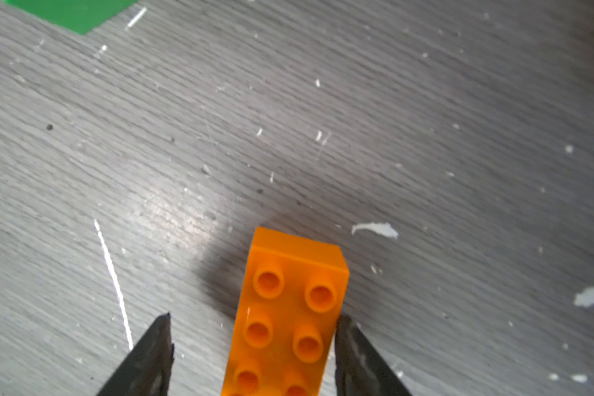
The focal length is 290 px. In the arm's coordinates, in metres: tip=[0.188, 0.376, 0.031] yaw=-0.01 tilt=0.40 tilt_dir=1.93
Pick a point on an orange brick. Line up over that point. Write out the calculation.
Orange brick: at (289, 329)
Where the gripper would land: (260, 329)
Gap right in the image ≈ 0.011 m
Gap up in the image ≈ 0.009 m
Image right, in the arm's axes = (cos(yaw), sin(yaw)) = (cos(-0.01), sin(-0.01)) = (1.000, -0.010)
Image up, in the arm's axes = (-sin(yaw), cos(yaw)) = (0.010, 1.000)
Move = gap right × image right + gap up × image up = 0.011 × (1.000, -0.010) + 0.009 × (0.010, 1.000) = (0.011, 0.009) m
Target = tip + move = (0.188, 0.376) + (0.011, 0.009) = (0.199, 0.385) m
Length of the move = √(0.011² + 0.009²) = 0.014 m
Already lined up (within 0.02 m)? 0.014 < 0.02, so yes
